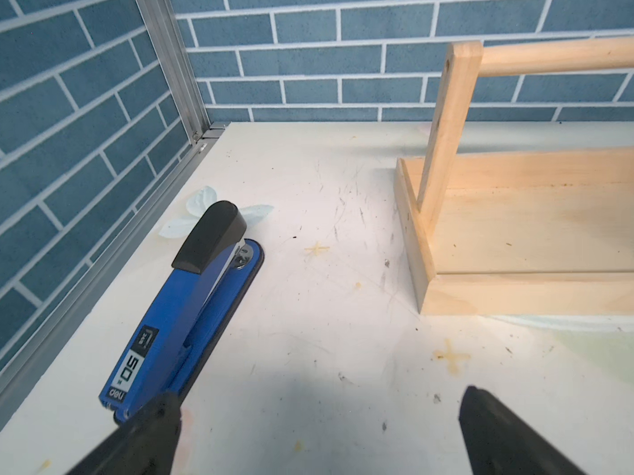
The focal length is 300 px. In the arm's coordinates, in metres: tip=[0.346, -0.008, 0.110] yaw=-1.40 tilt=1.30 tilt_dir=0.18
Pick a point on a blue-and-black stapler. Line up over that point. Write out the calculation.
Blue-and-black stapler: at (186, 310)
Where the gripper would land: (329, 473)
Offset right in the image ≈ -0.090 m
Offset up in the image ≈ 0.074 m
Image right, in the arm's axes = (cos(yaw), sin(yaw)) = (cos(-1.40), sin(-1.40)) = (0.170, -0.985)
Image up, in the arm's axes = (-sin(yaw), cos(yaw)) = (0.985, 0.170)
Move = offset right · image right + offset up · image up = -0.090 · (0.170, -0.985) + 0.074 · (0.985, 0.170) = (0.058, 0.101) m
Target = tip + move = (0.346, -0.008) + (0.058, 0.101) = (0.404, 0.093) m
Length of the move = √(0.058² + 0.101²) = 0.116 m
Already lined up (within 0.02 m)? 0.116 ≥ 0.02, so no
